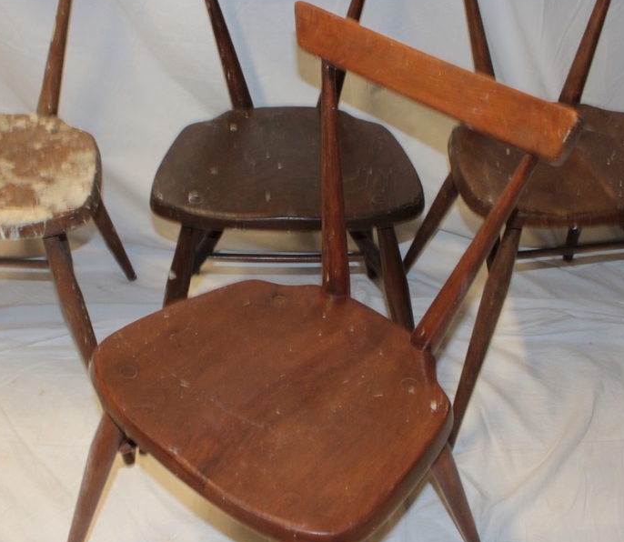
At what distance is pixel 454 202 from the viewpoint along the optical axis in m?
1.56

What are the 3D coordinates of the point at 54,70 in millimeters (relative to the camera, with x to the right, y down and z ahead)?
(-439, -341, 1308)

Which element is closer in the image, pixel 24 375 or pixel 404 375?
pixel 404 375

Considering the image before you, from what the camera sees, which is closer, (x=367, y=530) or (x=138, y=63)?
(x=367, y=530)

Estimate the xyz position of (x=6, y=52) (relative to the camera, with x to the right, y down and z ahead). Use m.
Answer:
(-0.59, -0.42, 1.47)

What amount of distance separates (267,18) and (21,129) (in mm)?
507

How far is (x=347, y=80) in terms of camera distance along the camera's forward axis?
1.54 metres

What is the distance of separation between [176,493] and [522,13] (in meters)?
1.06

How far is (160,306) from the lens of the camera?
156 centimetres

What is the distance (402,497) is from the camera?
80 cm

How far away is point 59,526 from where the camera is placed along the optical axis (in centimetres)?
116

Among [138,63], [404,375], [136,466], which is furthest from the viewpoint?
[138,63]

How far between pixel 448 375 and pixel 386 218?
0.44 metres

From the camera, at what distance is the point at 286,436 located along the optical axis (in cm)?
83

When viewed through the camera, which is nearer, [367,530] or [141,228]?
[367,530]

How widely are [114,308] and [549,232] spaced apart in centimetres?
96

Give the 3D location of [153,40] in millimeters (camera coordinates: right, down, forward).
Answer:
(-304, -442, 1480)

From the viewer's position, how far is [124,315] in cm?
153

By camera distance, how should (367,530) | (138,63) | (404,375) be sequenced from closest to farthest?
(367,530) → (404,375) → (138,63)

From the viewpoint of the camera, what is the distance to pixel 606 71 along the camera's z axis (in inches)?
61.6

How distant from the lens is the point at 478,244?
87 cm

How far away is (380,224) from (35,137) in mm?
591

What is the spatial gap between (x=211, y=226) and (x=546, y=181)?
49 centimetres
